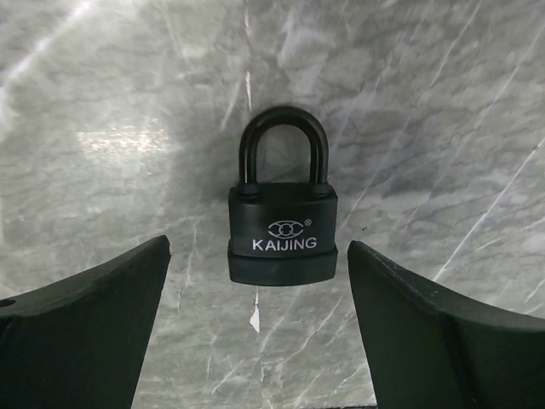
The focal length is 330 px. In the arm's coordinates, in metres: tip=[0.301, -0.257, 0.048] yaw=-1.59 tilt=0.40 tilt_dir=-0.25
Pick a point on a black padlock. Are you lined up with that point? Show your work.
Black padlock: at (283, 223)
Going straight down, the gripper lands at: (256, 231)
Offset right in the image ≈ 0.013 m
Offset up in the image ≈ 0.004 m
Image right, in the arm's axes = (cos(yaw), sin(yaw)) = (cos(-1.59), sin(-1.59)) = (-0.019, -1.000)
Image up, in the arm's axes = (-sin(yaw), cos(yaw)) = (1.000, -0.019)
Move = offset right × image right + offset up × image up = 0.013 × (-0.019, -1.000) + 0.004 × (1.000, -0.019) = (0.004, -0.013) m
New position = tip + move = (0.301, -0.257) + (0.004, -0.013) = (0.305, -0.270) m
Distance to move = √(0.004² + (-0.013)²) = 0.014 m
Lined up (within 0.02 m)? 0.014 < 0.02, so yes
